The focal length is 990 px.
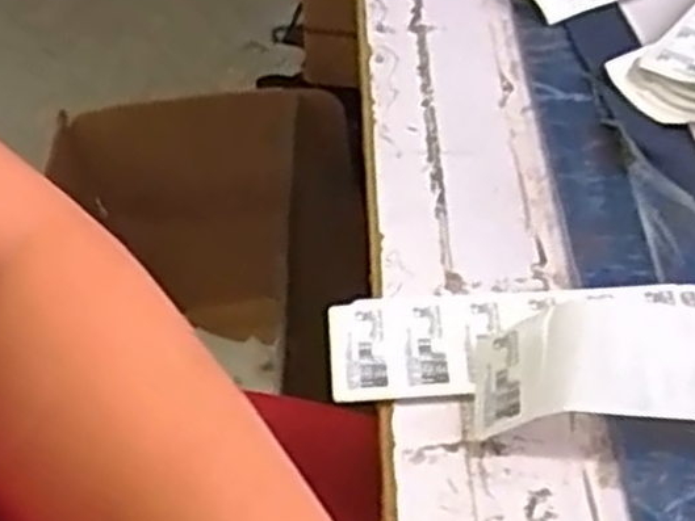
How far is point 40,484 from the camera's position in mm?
284

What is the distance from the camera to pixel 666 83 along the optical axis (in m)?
0.532

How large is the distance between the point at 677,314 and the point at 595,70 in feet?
0.643

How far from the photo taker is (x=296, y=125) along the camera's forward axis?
1.095 m

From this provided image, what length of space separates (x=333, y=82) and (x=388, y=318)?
0.792 metres

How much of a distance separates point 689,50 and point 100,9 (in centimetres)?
161.6

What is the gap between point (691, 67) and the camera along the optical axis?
0.529 metres

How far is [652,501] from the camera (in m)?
0.368

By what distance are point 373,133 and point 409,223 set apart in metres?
0.072

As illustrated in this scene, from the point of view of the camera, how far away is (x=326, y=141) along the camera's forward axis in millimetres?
1080

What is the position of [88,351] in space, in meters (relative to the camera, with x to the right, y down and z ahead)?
(-0.074, 0.026, 0.278)

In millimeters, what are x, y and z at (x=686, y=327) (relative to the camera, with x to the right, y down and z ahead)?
(132, 27, 387)

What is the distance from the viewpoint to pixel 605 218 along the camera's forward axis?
47.4 cm

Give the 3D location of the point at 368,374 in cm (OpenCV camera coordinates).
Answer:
(0.9, 4.8, 41.2)

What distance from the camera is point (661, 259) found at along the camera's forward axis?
0.452 m

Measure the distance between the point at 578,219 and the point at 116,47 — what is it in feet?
5.244

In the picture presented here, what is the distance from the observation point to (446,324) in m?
0.425
